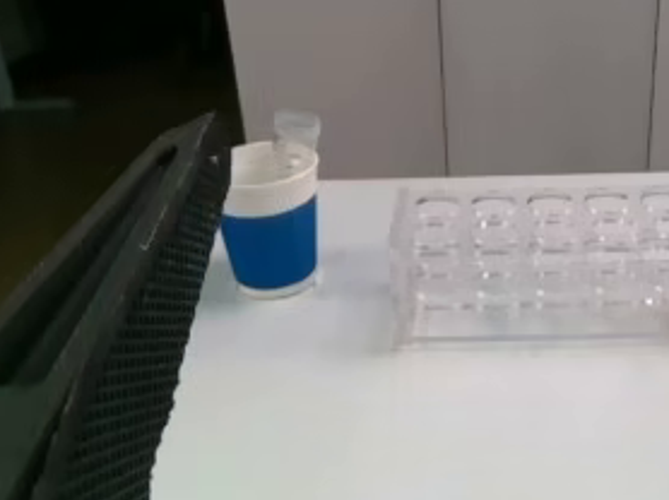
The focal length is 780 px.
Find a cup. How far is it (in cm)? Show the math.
Position in the image: (270, 195)
Edges: (269, 143), (269, 296)
Size in pixels = 296 − 143 = 153 px
True size ≈ 10.7 cm
Depth = focal length × true size ÷ size in pixels = 780 × 10.7 ÷ 153 = 54.5 cm
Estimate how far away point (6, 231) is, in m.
2.324
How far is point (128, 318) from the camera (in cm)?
8.4
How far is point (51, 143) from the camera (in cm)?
293.2
